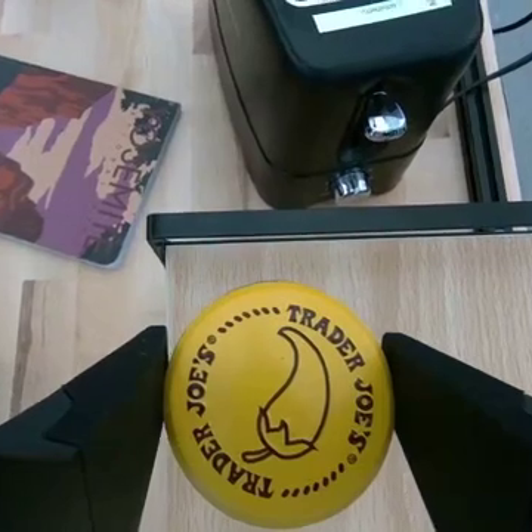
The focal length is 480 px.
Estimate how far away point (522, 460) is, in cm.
6.2
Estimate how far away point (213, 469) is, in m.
0.092
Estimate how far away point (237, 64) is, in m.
0.334
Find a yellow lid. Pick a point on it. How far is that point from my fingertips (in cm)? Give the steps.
Where the fingertips would meet: pixel (279, 351), depth: about 10.9 cm
Yellow lid: pixel (278, 383), depth: about 9.6 cm
Forward = object depth - fingertip depth = 9.6 - 10.9 = -1.3 cm
Right of the fingertips: about -0.1 cm
Down from the fingertips: about 0.4 cm
Straight-line distance = sqrt(forward^2 + right^2 + down^2) = sqrt((-1.3)^2 + (-0.1)^2 + 0.4^2) = 1.4 cm
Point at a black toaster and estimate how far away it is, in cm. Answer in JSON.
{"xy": [340, 68], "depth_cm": 24.2}
